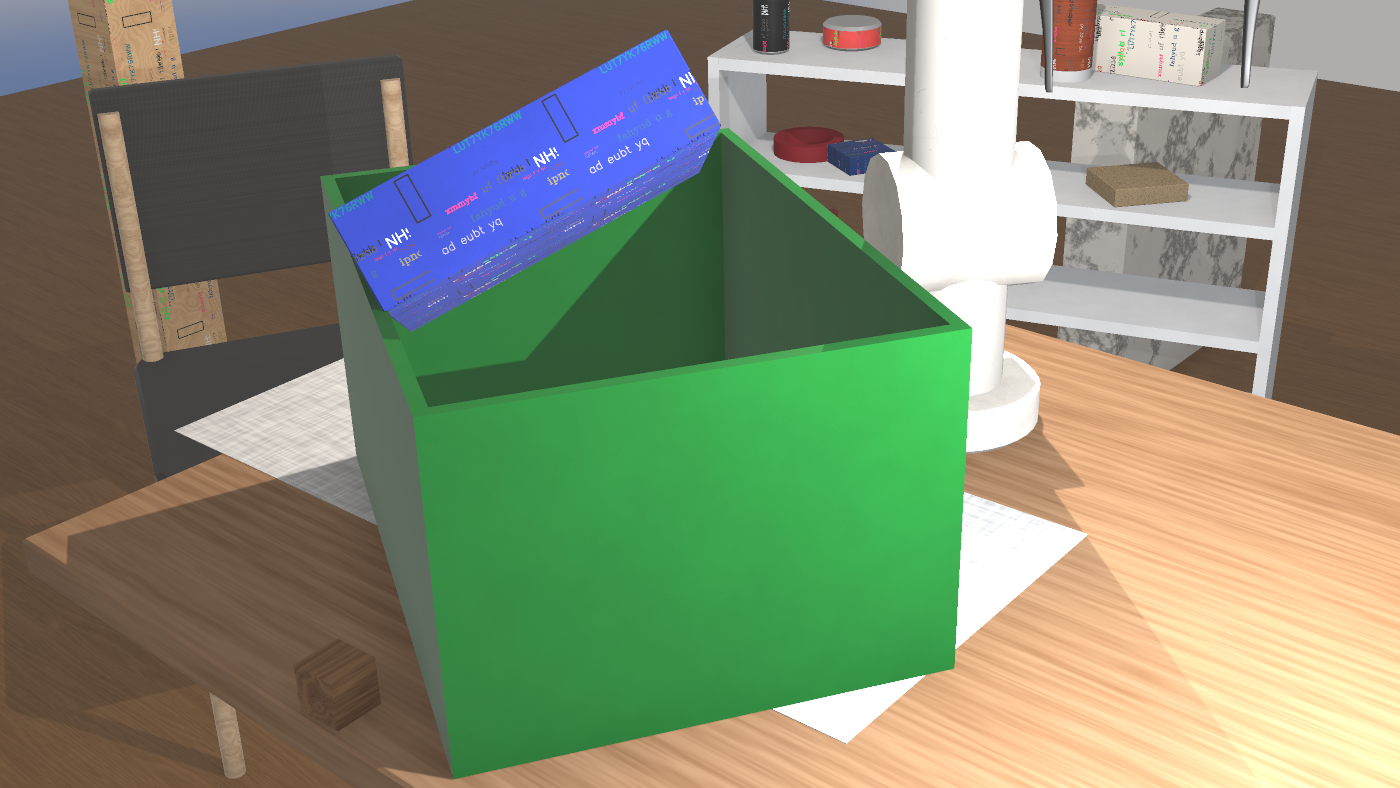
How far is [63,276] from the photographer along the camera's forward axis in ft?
12.855

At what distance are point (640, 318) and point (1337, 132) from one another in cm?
399.3

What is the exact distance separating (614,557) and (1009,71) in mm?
481

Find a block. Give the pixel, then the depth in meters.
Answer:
[337,684], 0.923 meters

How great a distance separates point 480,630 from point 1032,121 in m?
4.272

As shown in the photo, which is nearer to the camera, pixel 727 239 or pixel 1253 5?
pixel 1253 5

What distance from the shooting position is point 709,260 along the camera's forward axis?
1.252 metres

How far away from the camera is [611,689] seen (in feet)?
2.956

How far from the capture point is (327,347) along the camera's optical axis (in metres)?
2.366

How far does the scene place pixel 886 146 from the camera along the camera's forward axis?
2.398m

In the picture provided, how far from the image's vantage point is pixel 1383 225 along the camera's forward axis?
4.020 meters

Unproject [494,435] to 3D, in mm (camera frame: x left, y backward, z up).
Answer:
(102, -815, -21)

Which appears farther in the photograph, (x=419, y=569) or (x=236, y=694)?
(x=236, y=694)

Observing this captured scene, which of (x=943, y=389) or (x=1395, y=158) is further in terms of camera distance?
(x=1395, y=158)

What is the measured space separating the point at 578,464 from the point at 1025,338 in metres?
0.666

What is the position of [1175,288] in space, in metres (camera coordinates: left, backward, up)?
(-0.689, -2.379, 0.153)

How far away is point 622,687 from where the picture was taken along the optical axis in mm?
903

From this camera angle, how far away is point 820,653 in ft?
3.074
